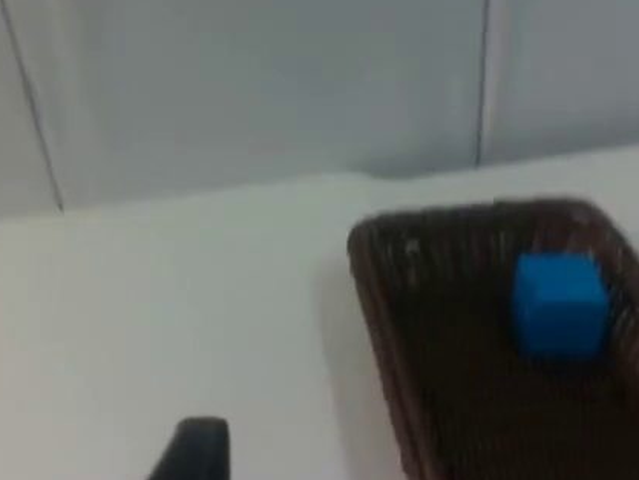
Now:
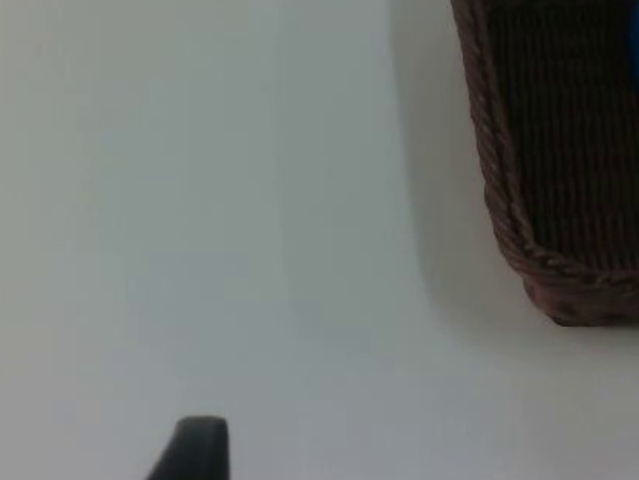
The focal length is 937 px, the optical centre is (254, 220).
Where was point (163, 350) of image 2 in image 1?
out of view
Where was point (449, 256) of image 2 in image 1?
out of view
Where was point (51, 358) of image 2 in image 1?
out of view
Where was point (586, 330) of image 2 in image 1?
out of view
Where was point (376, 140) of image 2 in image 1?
[312, 419]
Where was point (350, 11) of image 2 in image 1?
[281, 307]
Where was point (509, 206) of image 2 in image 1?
[421, 472]
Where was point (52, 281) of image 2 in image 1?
out of view
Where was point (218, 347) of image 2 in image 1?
out of view
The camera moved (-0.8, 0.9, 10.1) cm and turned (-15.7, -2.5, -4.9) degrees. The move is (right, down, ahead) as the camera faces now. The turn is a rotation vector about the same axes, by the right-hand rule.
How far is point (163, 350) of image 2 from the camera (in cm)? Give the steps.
In image 1: out of view, so can't triangulate
Estimated depth: about 46.2 cm
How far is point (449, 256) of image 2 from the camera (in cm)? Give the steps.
In image 1: out of view, so can't triangulate
Estimated depth: about 49.2 cm
